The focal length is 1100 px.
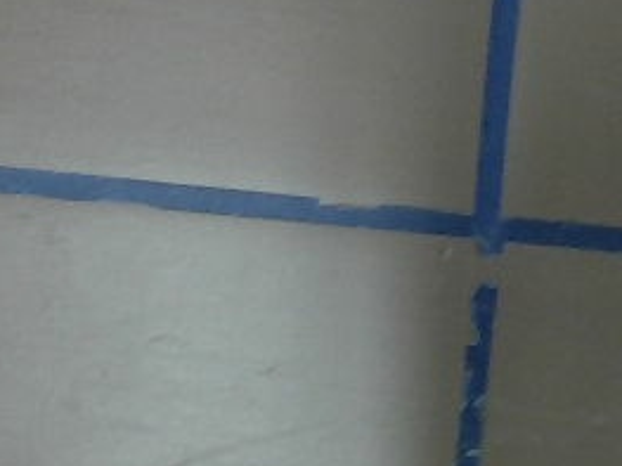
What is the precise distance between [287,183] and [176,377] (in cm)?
8.6

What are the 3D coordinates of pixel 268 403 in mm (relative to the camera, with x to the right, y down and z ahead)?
(-16, 66, 426)

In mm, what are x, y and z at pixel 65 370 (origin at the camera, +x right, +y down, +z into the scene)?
(-92, 52, 431)

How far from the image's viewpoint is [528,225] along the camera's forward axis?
40.4 centimetres

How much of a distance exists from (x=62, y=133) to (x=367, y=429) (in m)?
0.16

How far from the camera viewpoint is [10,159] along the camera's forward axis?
16.43 inches

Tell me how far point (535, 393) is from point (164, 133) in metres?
0.17

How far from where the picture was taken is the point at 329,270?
41.4 centimetres

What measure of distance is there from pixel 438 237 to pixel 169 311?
105 mm

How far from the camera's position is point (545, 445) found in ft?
1.38

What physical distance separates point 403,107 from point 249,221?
7.0 centimetres

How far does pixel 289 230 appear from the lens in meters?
0.41

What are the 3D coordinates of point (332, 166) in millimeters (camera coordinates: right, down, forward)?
(8, -24, 407)

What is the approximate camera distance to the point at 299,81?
402 mm

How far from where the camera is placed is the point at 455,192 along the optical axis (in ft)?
1.33

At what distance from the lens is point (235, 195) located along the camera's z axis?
412mm

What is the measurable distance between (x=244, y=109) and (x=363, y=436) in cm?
13.2

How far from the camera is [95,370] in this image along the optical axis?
0.43 meters
